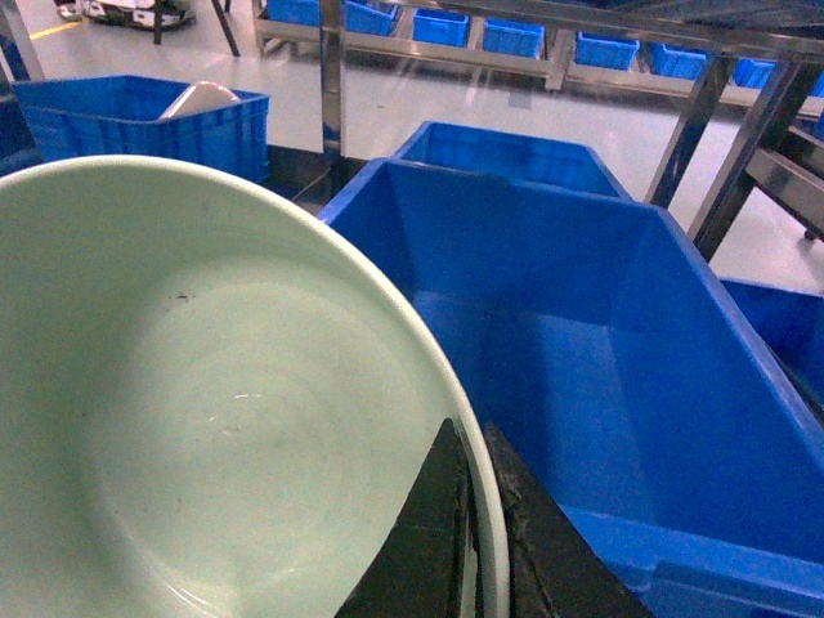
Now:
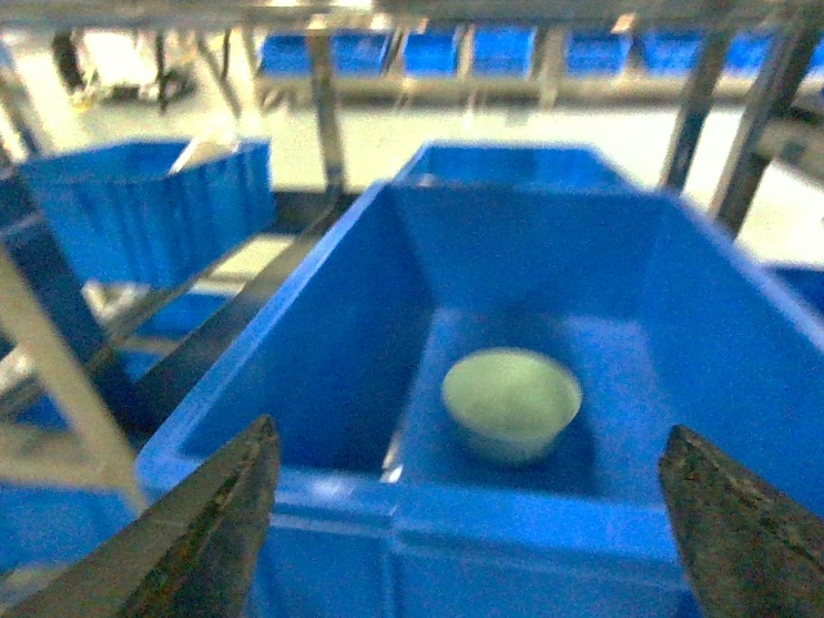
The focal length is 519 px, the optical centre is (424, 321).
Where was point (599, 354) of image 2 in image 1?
[568, 353]
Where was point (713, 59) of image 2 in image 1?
[718, 76]
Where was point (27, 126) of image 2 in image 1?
[14, 39]
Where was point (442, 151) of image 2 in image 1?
[442, 130]
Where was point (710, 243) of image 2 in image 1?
[687, 261]
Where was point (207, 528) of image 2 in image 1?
on the gripper
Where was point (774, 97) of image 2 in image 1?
[773, 118]
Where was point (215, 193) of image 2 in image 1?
[209, 143]
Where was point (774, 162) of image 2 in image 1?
[761, 184]
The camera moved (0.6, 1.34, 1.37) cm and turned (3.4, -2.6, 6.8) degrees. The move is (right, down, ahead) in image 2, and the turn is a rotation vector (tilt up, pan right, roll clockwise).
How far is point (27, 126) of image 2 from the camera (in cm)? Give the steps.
Same point in image 1: (14, 39)
Lens distortion: small
Without the rotation = (14, 39) rotated by (-3.4, 2.6, -6.8) degrees = (34, 132)
Shift in x = 34 - 27 = 7 px, too small to triangulate
Estimated depth: about 103.0 cm
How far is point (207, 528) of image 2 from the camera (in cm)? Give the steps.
Same point in image 1: it moves with the camera, so can't triangulate
Estimated depth: about 7.3 cm
